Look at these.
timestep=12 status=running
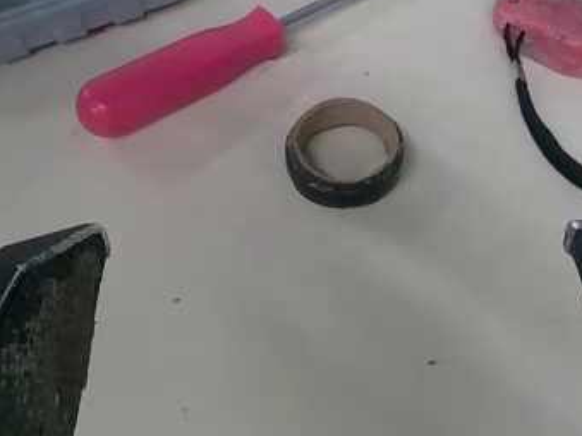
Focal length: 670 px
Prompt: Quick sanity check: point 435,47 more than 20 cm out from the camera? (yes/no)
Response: yes

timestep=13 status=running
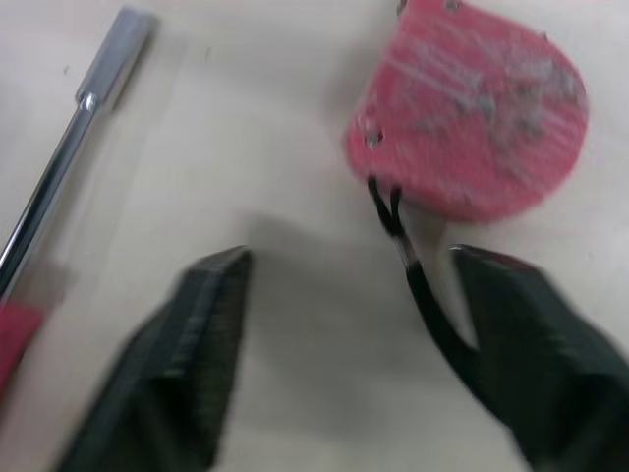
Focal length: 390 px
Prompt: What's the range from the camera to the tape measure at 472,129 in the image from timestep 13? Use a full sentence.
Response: The camera sees the tape measure at 472,129 in the image from timestep 13 at a depth of 10.6 cm.

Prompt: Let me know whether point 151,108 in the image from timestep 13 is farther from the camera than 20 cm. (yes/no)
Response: no

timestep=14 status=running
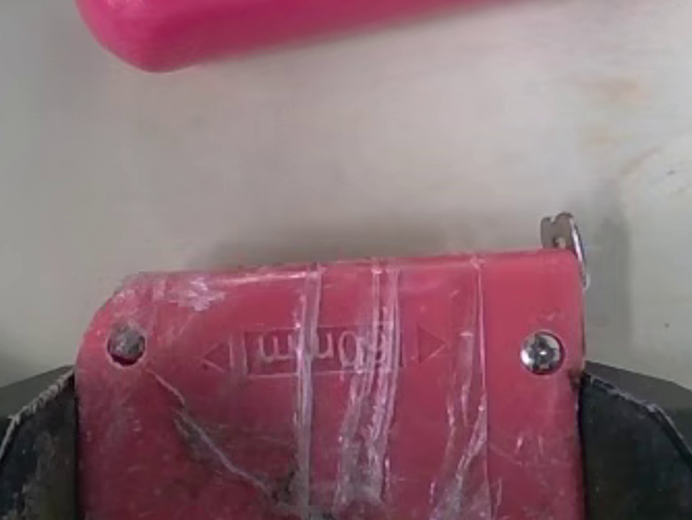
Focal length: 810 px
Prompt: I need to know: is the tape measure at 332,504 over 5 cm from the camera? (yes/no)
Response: yes

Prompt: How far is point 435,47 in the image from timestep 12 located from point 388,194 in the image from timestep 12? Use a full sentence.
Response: The distance separating point 435,47 in the image from timestep 12 and point 388,194 in the image from timestep 12 is roughly 8.3 cm.

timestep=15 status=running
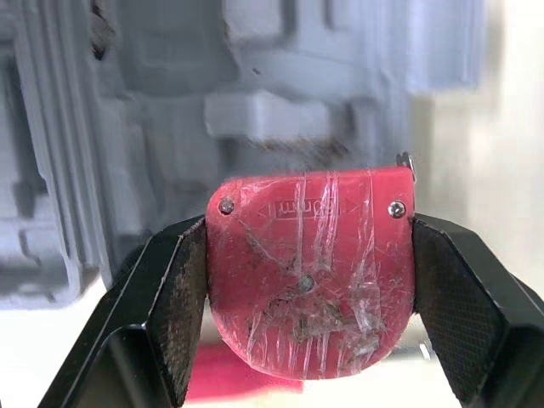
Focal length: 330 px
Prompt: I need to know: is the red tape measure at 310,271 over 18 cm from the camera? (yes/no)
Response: no

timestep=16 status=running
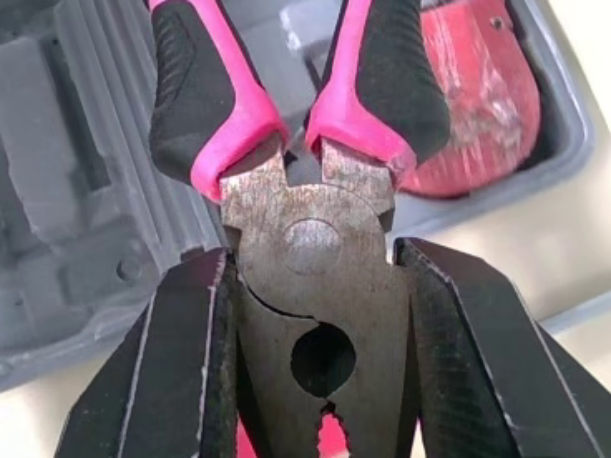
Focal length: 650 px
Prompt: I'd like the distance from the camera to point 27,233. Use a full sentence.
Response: Along the camera's viewing axis, point 27,233 is 19.7 cm out.

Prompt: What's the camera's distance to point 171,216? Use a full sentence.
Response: Looking through the camera, point 171,216 is about 19.0 cm away.

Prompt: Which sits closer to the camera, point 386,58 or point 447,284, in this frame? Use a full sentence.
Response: Checking point 386,58 against point 447,284, the one with less depth is point 447,284.

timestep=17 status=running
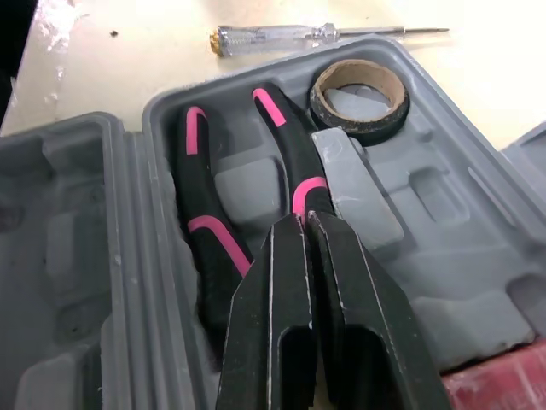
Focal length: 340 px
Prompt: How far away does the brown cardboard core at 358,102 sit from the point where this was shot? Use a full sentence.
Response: The depth at the brown cardboard core at 358,102 is 14.4 cm.

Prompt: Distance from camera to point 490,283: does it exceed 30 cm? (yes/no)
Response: no

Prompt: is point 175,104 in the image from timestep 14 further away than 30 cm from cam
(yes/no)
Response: no

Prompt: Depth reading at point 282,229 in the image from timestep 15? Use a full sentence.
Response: The depth of point 282,229 in the image from timestep 15 is 8.6 cm.

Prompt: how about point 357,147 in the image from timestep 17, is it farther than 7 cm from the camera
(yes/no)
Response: yes

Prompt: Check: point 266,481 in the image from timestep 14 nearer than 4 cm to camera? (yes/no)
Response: no

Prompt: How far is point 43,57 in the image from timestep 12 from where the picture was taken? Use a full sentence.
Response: From where the picture was taken, point 43,57 in the image from timestep 12 is about 29.3 cm away.

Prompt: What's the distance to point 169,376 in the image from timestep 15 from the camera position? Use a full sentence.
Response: The estimated depth of point 169,376 in the image from timestep 15 from the camera is 6.2 cm.

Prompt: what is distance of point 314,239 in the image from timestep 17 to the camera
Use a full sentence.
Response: The depth at point 314,239 in the image from timestep 17 is 8.3 cm.

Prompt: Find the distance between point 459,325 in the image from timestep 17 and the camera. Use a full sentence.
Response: The z-distance from the camera to point 459,325 in the image from timestep 17 is 9.4 cm.

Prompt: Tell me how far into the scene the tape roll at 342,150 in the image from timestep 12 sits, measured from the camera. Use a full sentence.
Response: Looking through the camera, the tape roll at 342,150 in the image from timestep 12 is about 26.3 cm away.

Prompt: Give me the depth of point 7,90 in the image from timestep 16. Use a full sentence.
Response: The range from the camera to point 7,90 in the image from timestep 16 is 20.1 cm.

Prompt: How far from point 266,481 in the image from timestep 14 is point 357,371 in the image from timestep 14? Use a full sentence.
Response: The distance separating point 357,371 in the image from timestep 14 and point 266,481 in the image from timestep 14 is roughly 1.5 cm.

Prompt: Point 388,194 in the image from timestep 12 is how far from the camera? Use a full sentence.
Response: The estimated depth of point 388,194 in the image from timestep 12 from the camera is 25.0 cm.

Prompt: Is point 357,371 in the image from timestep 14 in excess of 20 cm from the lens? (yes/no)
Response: no

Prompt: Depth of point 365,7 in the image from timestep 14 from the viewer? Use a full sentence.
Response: The camera sees point 365,7 in the image from timestep 14 at a depth of 10.0 cm.

